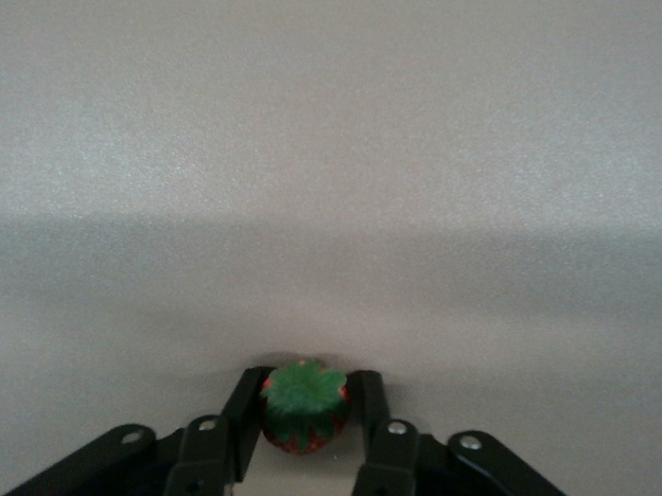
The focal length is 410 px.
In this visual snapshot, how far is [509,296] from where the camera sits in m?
0.147

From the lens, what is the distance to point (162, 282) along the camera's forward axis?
0.503 feet

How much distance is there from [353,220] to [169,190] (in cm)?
6.8

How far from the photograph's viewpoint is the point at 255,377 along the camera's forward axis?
15.1cm

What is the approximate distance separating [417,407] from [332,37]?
137 millimetres

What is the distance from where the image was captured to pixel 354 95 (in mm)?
145

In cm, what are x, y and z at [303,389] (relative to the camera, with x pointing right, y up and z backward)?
(-0.9, -4.7, -13.7)

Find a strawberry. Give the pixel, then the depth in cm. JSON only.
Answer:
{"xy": [302, 409], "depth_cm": 13.4}

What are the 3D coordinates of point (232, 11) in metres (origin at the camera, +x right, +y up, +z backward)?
(-0.035, 0.083, -0.145)

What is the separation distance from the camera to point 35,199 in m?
0.154

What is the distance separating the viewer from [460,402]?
150 mm

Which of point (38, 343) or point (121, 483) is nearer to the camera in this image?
point (121, 483)

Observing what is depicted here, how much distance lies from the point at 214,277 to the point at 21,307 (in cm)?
7.6

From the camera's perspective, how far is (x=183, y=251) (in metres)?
0.152

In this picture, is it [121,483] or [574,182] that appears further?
[574,182]

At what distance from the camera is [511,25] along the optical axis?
14.0cm

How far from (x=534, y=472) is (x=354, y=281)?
0.257 ft
